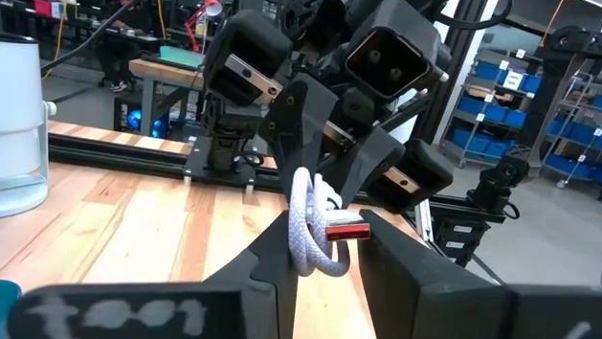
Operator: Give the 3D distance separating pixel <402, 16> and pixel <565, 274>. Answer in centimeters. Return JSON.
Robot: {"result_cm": 307.2}
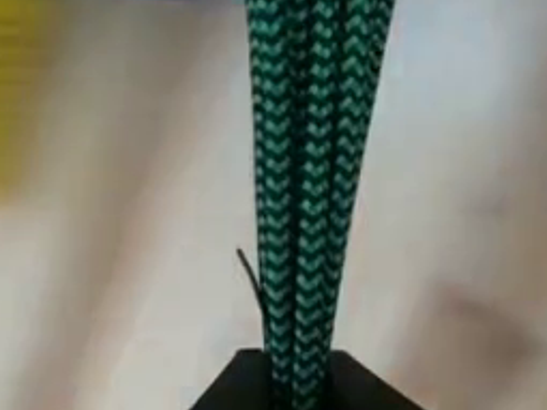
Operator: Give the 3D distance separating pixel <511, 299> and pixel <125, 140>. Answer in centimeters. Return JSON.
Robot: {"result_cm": 13.3}
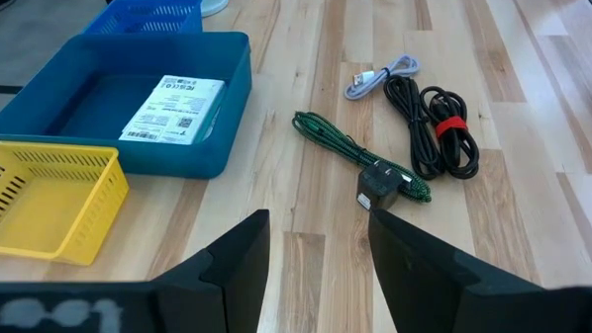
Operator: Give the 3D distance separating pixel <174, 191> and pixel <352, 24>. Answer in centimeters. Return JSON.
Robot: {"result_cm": 37.0}
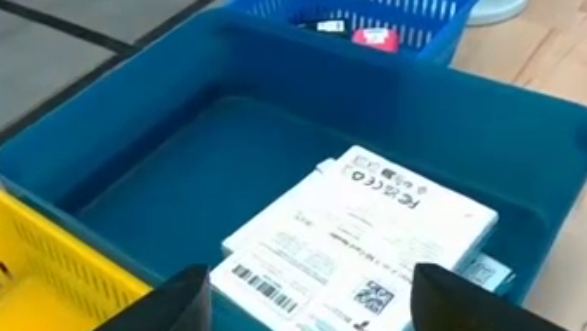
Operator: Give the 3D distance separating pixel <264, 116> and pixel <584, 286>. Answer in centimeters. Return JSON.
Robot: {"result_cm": 21.8}
